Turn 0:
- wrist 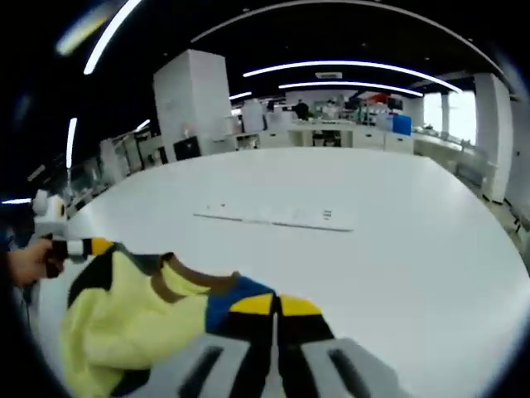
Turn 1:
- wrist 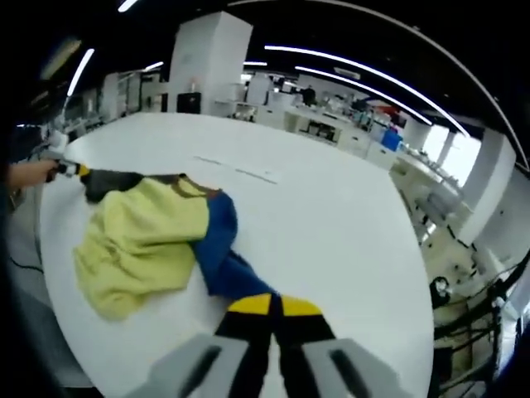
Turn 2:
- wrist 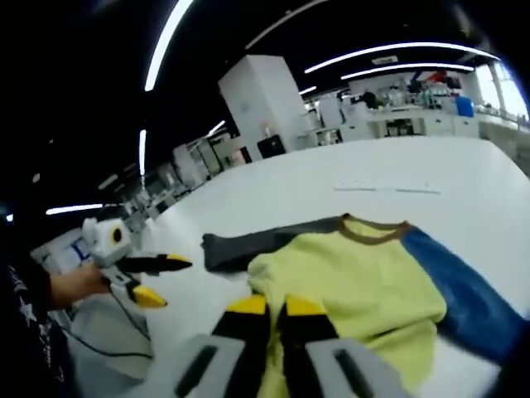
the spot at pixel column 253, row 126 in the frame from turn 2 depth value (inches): 112.2
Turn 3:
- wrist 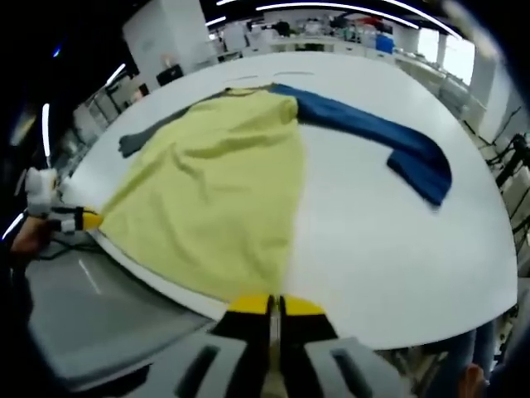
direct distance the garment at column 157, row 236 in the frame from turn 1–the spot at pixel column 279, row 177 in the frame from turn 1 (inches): 13.7
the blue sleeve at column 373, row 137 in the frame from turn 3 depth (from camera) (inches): 7.5
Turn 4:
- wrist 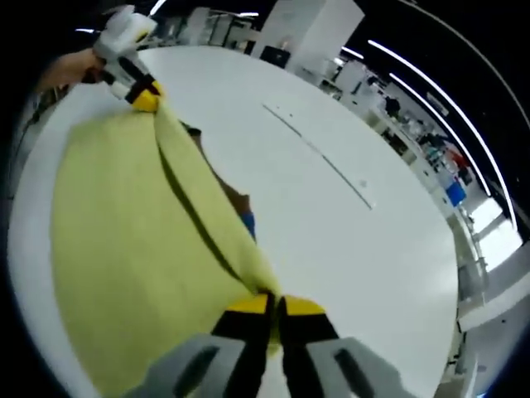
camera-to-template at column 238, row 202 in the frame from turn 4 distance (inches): 6.1
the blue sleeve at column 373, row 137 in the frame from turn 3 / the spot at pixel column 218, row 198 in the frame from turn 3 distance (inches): 8.3
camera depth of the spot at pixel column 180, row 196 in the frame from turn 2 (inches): 200.6
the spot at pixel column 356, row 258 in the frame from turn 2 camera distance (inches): 9.1
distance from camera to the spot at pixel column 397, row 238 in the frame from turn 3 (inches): 4.9
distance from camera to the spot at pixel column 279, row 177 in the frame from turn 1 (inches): 18.8
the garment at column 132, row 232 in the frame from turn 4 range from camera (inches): 4.1
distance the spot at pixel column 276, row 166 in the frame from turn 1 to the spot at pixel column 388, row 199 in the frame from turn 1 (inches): 16.8
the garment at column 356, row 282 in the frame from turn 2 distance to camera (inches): 7.8
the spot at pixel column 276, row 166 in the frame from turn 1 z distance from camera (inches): 21.1
